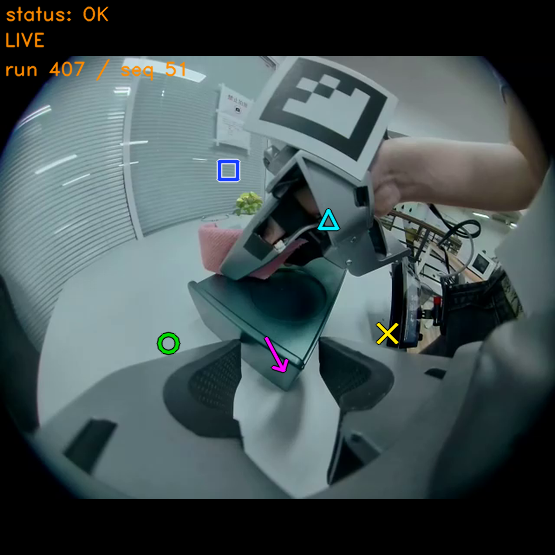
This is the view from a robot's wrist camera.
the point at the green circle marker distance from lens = 13.0 cm.
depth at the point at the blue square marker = 73.4 cm.
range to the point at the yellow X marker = 15.3 cm.
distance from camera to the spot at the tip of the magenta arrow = 8.0 cm.
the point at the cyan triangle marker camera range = 6.0 cm.
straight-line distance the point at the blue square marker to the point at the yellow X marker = 112.9 cm.
